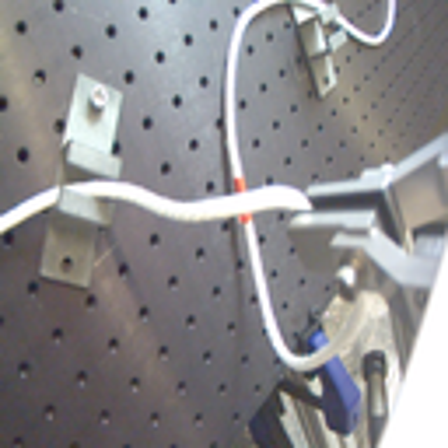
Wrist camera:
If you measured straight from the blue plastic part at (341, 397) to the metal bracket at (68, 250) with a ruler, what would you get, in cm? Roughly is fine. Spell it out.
twenty-three centimetres
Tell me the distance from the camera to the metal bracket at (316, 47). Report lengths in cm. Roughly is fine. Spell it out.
thirty-one centimetres
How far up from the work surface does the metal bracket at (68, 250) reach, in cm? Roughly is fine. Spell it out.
three centimetres
